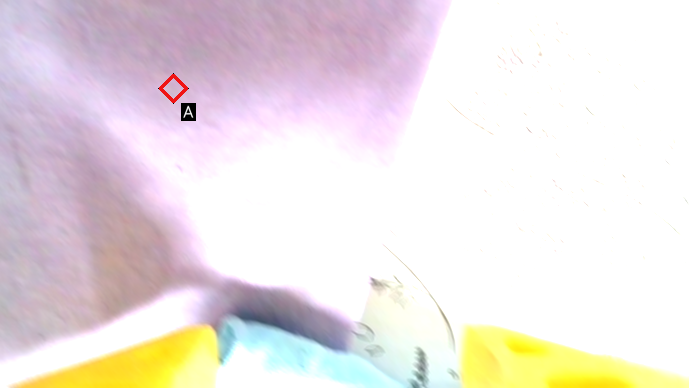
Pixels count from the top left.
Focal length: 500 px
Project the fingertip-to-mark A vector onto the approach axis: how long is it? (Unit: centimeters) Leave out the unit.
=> 1.4
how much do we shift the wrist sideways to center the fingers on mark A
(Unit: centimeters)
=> 2.9 to the left
